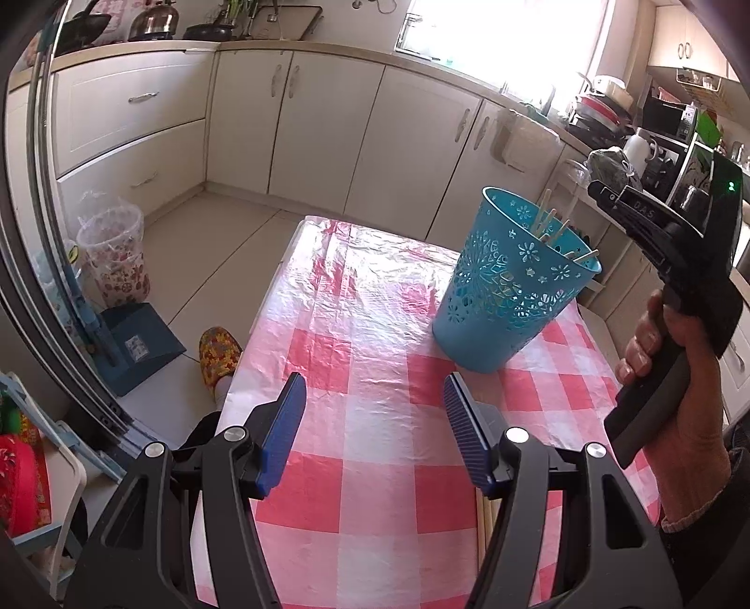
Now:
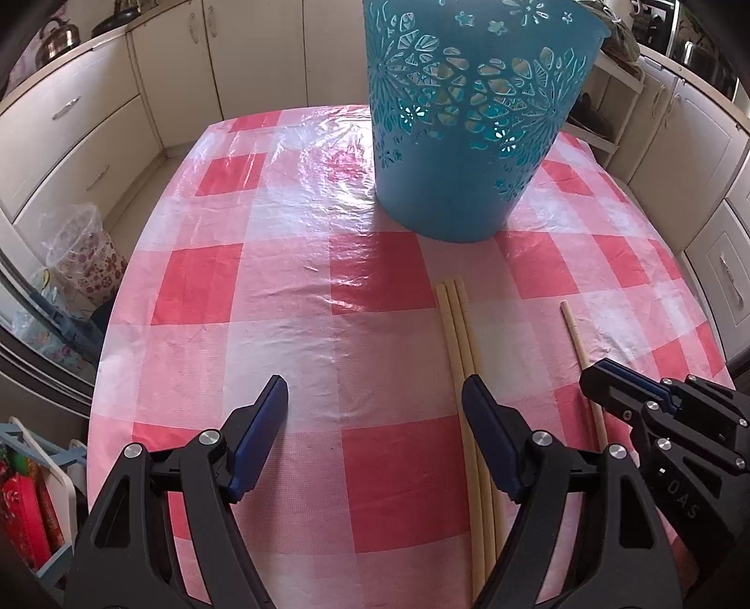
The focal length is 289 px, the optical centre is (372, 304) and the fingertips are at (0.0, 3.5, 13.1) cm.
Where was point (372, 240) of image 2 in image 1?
[430, 362]
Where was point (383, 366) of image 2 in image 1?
[435, 435]
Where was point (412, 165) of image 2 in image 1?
[468, 326]
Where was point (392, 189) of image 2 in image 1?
[448, 334]
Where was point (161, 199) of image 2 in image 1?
[278, 277]
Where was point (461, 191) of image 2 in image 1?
[491, 347]
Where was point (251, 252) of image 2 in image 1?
[357, 350]
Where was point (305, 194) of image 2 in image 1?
[389, 317]
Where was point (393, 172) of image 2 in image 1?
[455, 326]
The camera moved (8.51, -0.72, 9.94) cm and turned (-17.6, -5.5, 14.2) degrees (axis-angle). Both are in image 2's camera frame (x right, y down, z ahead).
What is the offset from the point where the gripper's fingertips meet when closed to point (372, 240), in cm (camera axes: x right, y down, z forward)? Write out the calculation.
Match in image 1: (430, 362)
Lens distortion: small
Corrected for the turn = (430, 362) rotated by (17.6, 5.5, -14.2) degrees = (461, 254)
Shift in x = 461 - 372 = 89 px
Pixels from centre = 461 - 372 = 89 px
Depth = (focal length × move right - pixels from centre × move ahead) / shift = (289 × 8.51 - 89 × 9.94) / 89 = (2459.39 - 884.66) / 89 = 1574.73 / 89 = 17.7 cm
Right of the camera = (x - centre x) × depth / focal length = (372 - 372) × 17.7 / 289 = 0.0 cm
Down from the camera = (y - centre y) × depth / focal length = (240 - 304) × 17.7 / 289 = -3.9 cm
Offset = (right, down, depth) - fingertips = (0.0, -3.9, 17.7) - (0.0, 3.5, 13.1) = (0.0, -7.4, 4.6) cm
Between the fingers? no
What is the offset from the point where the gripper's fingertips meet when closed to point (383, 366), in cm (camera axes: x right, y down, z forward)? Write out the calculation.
Match in image 1: (435, 435)
Lens distortion: too large to triangulate
Depth by eye ≈ 13.0 cm
Right of the camera = (x - centre x) × depth / focal length = (383 - 372) × 13.0 / 289 = 0.5 cm
Down from the camera = (y - centre y) × depth / focal length = (366 - 304) × 13.0 / 289 = 2.8 cm
Offset = (right, down, depth) - fingertips = (0.5, 2.8, 13.0) - (0.0, 3.5, 13.1) = (0.5, -0.7, -0.1) cm
Between the fingers? yes
